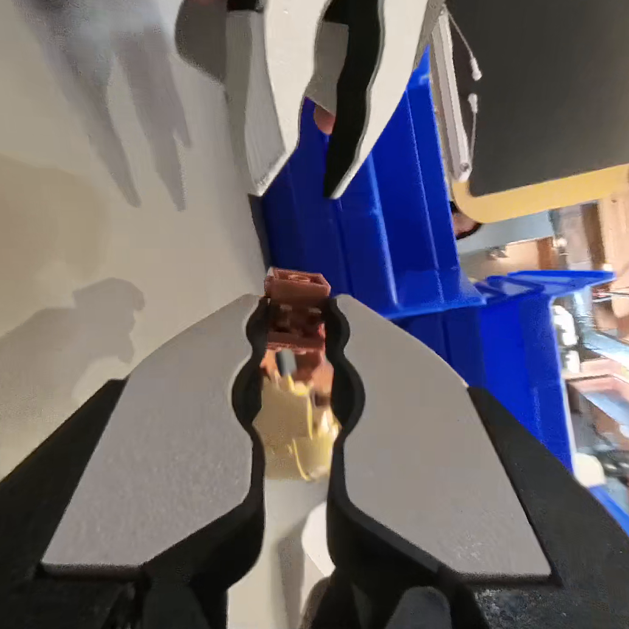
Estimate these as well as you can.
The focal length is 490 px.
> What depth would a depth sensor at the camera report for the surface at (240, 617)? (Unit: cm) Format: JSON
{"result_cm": 20.1}
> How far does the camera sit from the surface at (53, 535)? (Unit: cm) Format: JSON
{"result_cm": 6.4}
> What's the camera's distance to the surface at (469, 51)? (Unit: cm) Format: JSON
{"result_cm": 64.1}
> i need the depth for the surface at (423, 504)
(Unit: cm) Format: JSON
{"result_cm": 7.1}
